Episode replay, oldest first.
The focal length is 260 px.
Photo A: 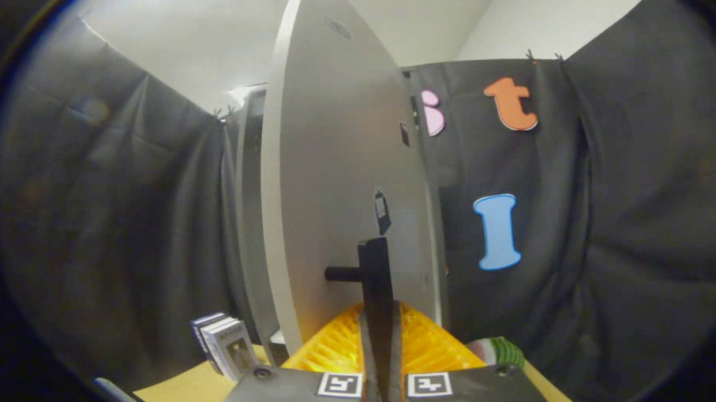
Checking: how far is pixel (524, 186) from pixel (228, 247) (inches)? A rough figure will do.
48 inches
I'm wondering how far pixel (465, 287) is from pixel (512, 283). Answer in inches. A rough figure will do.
7 inches
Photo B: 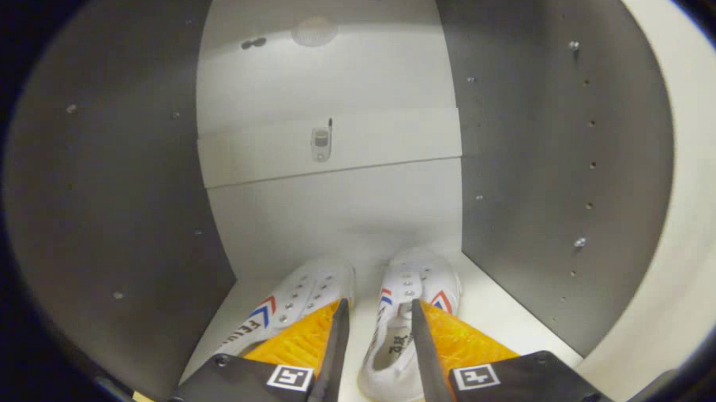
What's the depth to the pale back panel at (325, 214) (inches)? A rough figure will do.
13 inches
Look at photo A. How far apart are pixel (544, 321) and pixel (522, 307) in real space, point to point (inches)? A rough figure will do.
6 inches
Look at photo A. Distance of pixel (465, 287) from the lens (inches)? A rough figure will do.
32 inches
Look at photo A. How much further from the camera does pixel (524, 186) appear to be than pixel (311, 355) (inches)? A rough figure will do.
27 inches
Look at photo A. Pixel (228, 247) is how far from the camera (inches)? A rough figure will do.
41 inches
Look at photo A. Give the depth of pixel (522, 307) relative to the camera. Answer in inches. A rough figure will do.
29 inches
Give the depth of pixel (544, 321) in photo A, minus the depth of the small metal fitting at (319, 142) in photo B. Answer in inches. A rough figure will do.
16 inches
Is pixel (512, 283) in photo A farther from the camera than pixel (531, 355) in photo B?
yes
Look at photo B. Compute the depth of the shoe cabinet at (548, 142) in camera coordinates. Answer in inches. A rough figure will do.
6 inches
